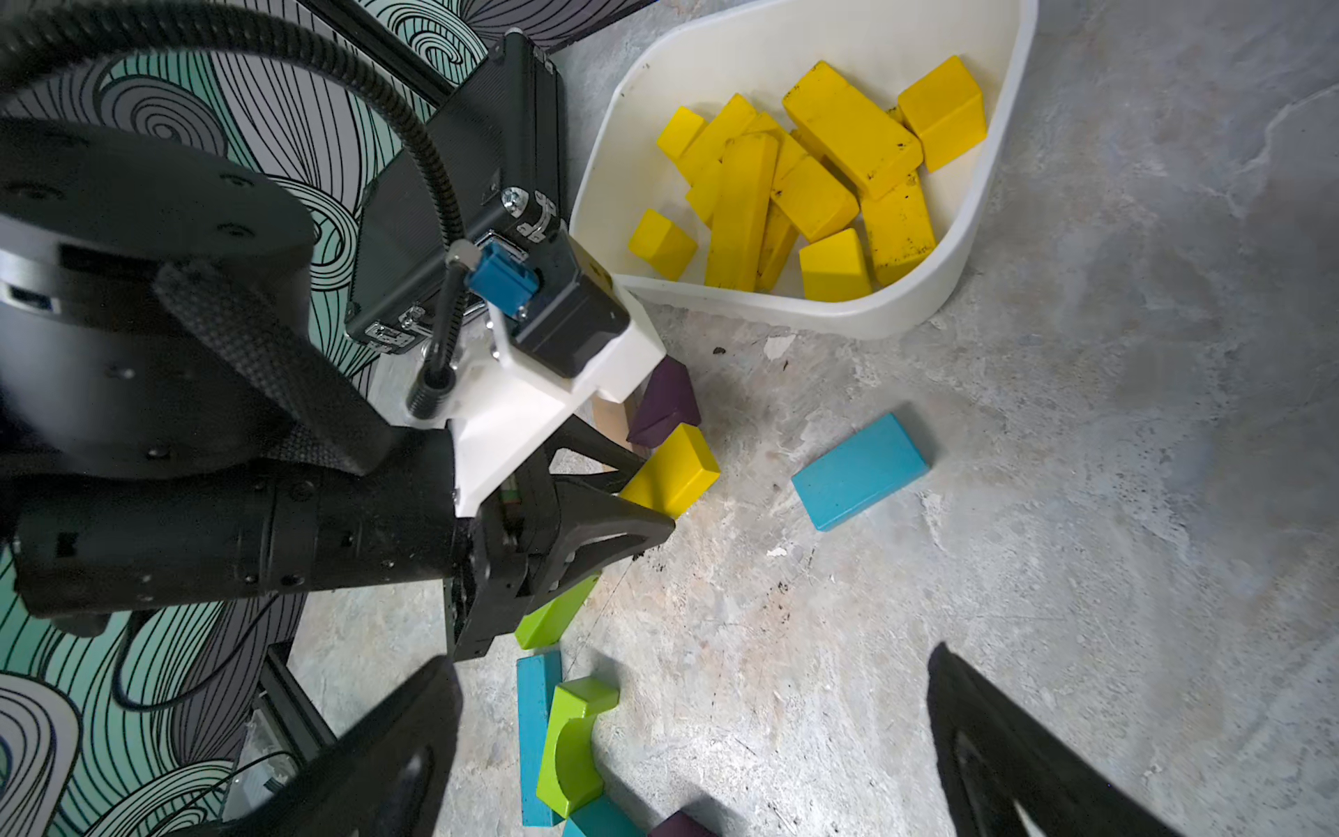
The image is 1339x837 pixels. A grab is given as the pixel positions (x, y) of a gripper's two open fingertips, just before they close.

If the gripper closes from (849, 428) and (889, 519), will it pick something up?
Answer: Yes

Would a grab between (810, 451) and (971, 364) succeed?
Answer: No

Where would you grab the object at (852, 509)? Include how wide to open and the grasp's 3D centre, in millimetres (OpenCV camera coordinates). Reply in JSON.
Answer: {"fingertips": [[833, 431], [890, 527]], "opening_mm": 53, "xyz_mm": [91, 30, 240]}

